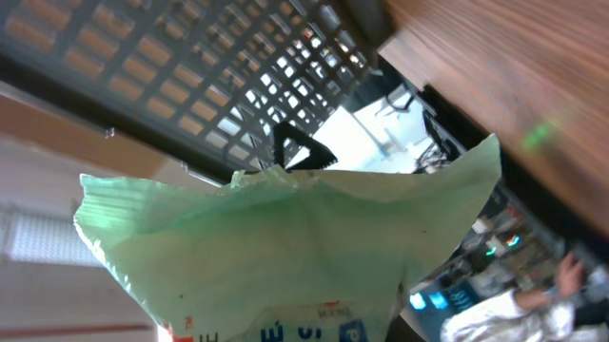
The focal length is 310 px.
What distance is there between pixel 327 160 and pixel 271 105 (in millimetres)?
104

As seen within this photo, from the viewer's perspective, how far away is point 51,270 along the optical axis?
2.102 meters

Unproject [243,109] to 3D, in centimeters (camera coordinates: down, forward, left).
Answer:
(-6.7, 34.5, 6.5)

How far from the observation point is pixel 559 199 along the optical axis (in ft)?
0.944

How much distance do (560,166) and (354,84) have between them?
0.235m

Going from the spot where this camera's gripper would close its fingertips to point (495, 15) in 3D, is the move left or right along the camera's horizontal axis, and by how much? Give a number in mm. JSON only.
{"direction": "right", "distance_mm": 105}

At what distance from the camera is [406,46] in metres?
0.362

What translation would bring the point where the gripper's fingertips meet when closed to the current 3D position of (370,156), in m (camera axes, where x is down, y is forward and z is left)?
(-0.205, 3.776, -0.864)

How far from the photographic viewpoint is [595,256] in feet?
0.898

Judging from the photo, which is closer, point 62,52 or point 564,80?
point 564,80

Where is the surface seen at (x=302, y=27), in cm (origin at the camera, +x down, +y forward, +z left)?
(-14.6, 31.4, 0.0)

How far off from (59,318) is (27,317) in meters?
0.167

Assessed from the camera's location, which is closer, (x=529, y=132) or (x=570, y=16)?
(x=570, y=16)

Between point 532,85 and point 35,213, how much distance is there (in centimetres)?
275.5

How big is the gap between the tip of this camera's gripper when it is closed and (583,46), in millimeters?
151

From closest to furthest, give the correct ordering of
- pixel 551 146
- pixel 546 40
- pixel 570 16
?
pixel 570 16 < pixel 546 40 < pixel 551 146

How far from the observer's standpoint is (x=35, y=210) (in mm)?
2084

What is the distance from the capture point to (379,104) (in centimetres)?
325.2

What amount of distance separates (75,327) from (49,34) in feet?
8.245

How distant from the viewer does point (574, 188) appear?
0.243 meters

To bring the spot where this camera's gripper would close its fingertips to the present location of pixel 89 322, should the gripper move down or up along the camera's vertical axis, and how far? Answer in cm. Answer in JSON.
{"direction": "down", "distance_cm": 101.1}

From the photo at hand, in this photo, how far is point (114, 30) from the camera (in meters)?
0.251

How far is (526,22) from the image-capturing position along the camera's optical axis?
0.148 m

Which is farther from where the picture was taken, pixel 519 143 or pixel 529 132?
pixel 519 143

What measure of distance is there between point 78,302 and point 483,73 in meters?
2.688

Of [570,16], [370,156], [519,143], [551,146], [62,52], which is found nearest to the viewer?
[570,16]

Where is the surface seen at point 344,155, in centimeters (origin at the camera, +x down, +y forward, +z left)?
(-17.3, 368.9, -51.6)
